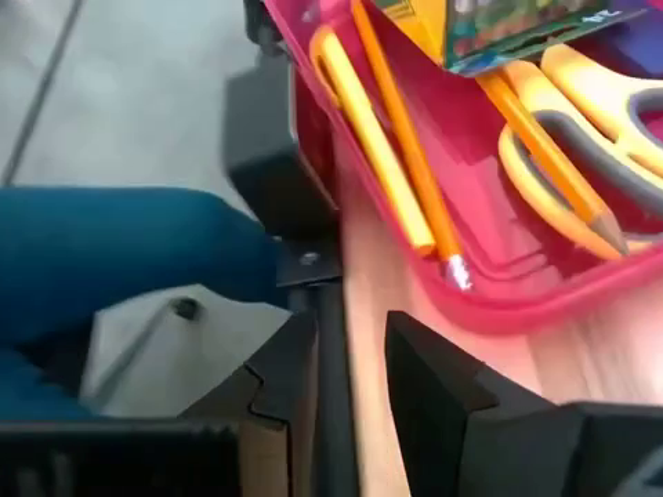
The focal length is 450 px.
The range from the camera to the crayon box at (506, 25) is 163 millimeters.
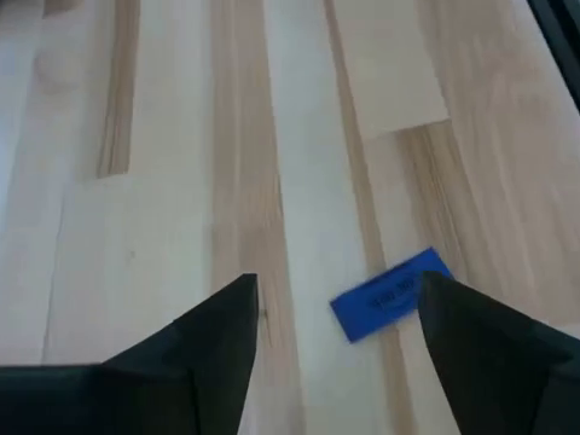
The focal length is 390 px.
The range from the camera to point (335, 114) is 205 millimeters.
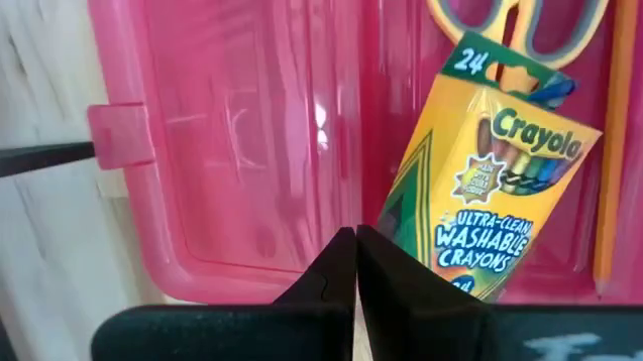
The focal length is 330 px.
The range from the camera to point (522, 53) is 141 millimeters.
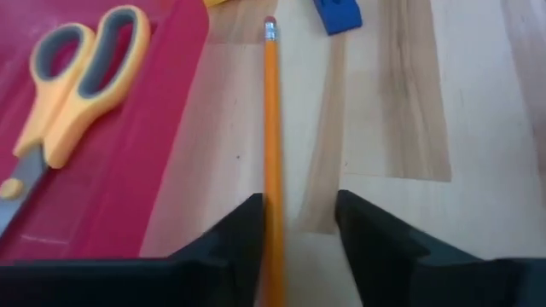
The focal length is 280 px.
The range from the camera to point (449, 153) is 102 millimeters.
